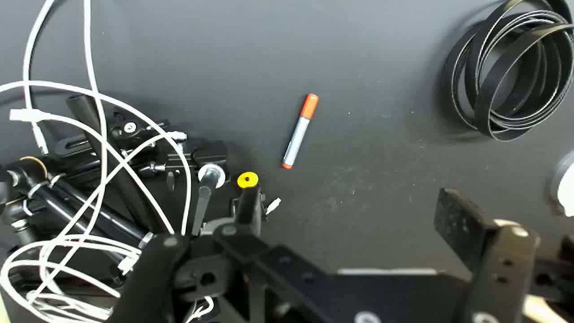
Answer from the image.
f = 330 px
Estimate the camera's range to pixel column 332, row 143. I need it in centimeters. 57.9
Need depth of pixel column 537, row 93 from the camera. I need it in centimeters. 56.2
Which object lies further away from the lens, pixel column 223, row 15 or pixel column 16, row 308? pixel column 16, row 308
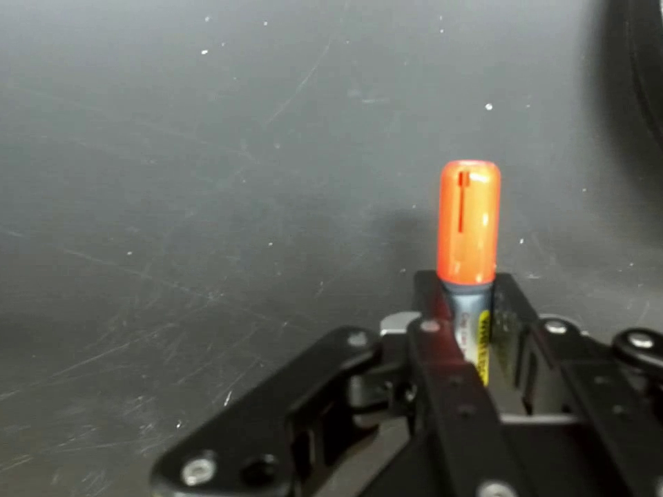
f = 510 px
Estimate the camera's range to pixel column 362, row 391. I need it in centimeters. 11.7
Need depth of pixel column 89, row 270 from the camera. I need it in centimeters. 24.6
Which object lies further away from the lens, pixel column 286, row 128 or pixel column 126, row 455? pixel column 126, row 455
